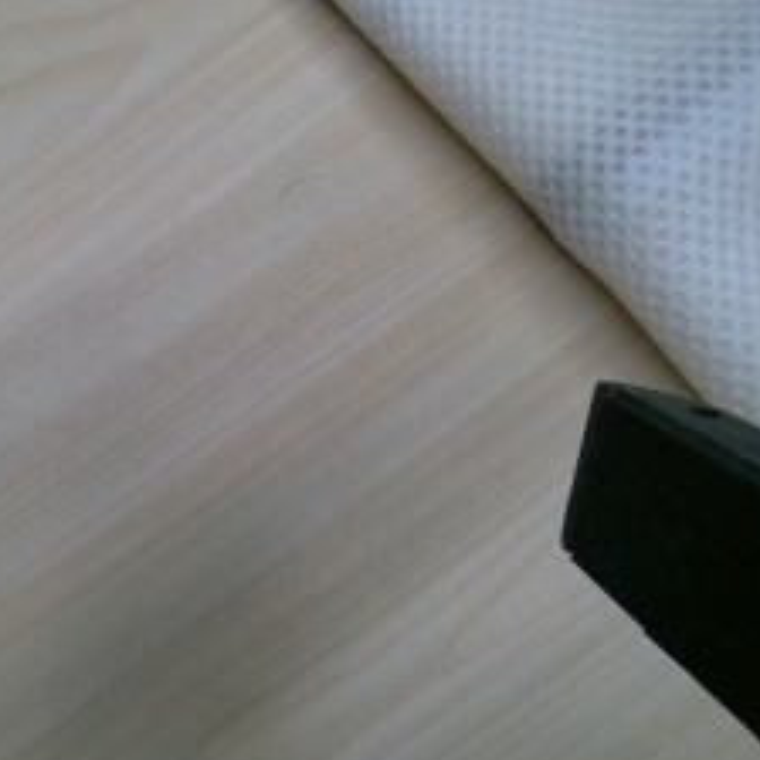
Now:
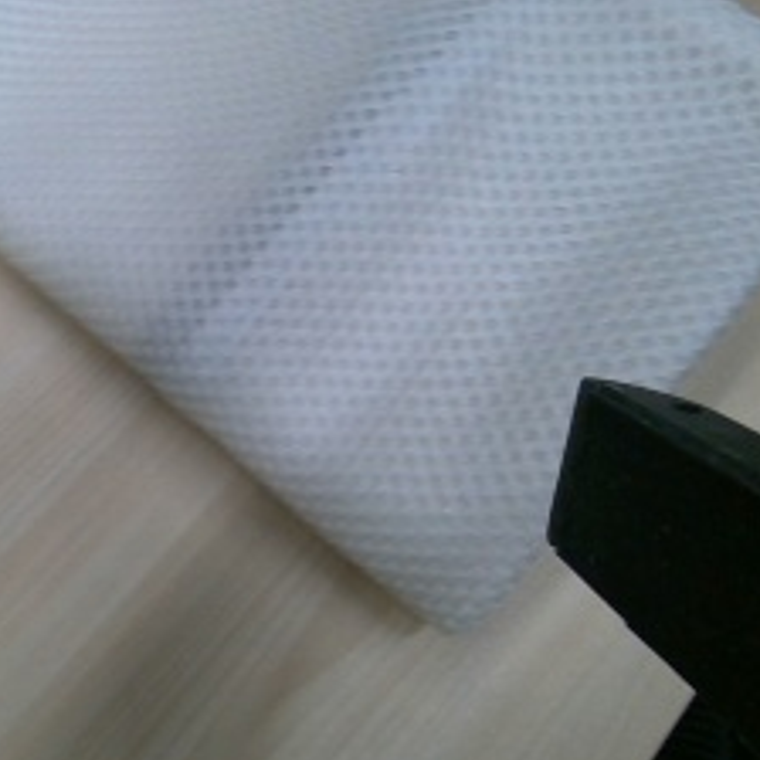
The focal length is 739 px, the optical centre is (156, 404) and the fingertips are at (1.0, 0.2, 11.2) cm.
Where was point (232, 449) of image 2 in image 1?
[622, 296]
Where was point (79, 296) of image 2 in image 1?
[481, 118]
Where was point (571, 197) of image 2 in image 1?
out of view
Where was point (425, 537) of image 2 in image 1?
out of view
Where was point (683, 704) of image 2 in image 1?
out of view
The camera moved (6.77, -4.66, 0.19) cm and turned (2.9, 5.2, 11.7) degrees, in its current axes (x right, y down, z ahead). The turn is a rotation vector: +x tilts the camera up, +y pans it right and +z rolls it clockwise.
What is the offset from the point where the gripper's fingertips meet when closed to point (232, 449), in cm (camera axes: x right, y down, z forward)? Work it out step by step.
In image 1: (622, 296)
Lens distortion: small
With the camera's turn undone = (622, 296) rotated by (-2.9, -5.2, -11.7) degrees = (505, 258)
Parallax in x = 505 - 232 = 273 px
Pixels from centre = 505 - 156 = 349 px
Depth = (focal length * move right - pixels from centre * move ahead) / parallax = (739 * 6.77 - 349 * 0.19) / 273 = (5003.03 - 66.31) / 273 = 4936.72 / 273 = 18.1 cm
Right of the camera = (x - centre x) * depth / focal length = (232 - 156) * 18.1 / 739 = 1.9 cm
Down from the camera = (y - centre y) * depth / focal length = (449 - 404) * 18.1 / 739 = 1.1 cm
From the fingertips = (right, down, depth) - fingertips = (1.9, 1.1, 18.1) - (1.0, 0.2, 11.2) = (0.9, 0.9, 6.9) cm
Between the fingers? no
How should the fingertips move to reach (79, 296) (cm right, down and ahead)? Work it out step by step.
In image 1: (481, 118)
Lens distortion: small
With the camera's turn undone = (481, 118) rotated by (-2.9, -5.2, -11.7) degrees = (342, 118)
Parallax in x = 342 - 79 = 263 px
Pixels from centre = 342 - 156 = 186 px
Depth = (focal length * move right - pixels from centre * move ahead) / parallax = (739 * 6.77 - 186 * 0.19) / 263 = (5003.03 - 35.34) / 263 = 4967.69 / 263 = 18.9 cm
Right of the camera = (x - centre x) * depth / focal length = (79 - 156) * 18.9 / 739 = -2.0 cm
Down from the camera = (y - centre y) * depth / focal length = (296 - 404) * 18.9 / 739 = -2.8 cm
From the fingertips = (right, down, depth) - fingertips = (-2.0, -2.8, 18.9) - (1.0, 0.2, 11.2) = (-3.0, -3.0, 7.7) cm
Between the fingers? no
